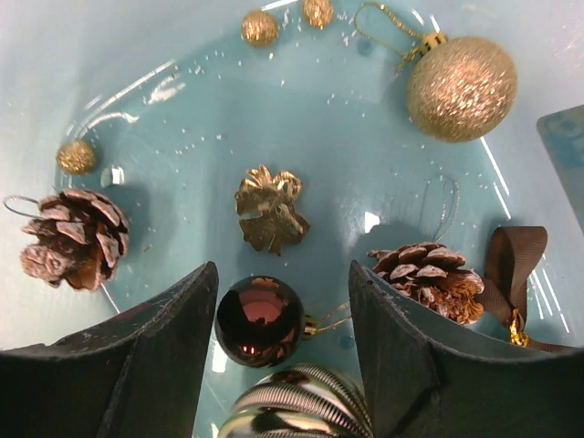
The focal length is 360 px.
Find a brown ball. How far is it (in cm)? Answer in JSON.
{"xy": [463, 82], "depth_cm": 12.0}
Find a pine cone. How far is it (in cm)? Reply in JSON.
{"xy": [79, 228], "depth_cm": 13.2}
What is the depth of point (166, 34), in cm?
14.8
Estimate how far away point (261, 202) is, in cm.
15.7
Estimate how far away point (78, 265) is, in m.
0.136
